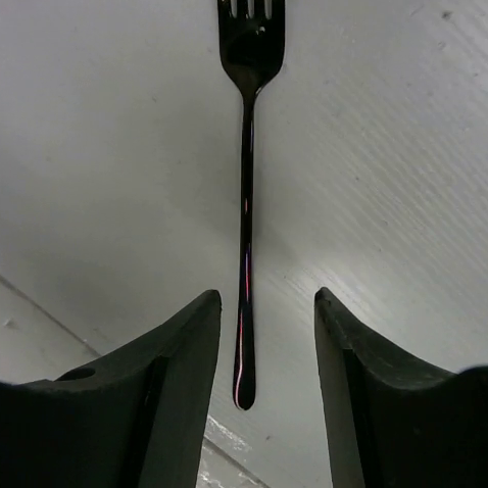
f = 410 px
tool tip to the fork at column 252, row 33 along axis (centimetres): 6.0
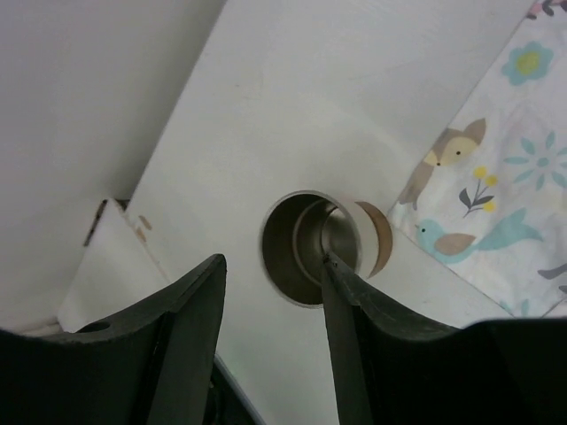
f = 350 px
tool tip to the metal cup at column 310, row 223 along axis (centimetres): 8.3
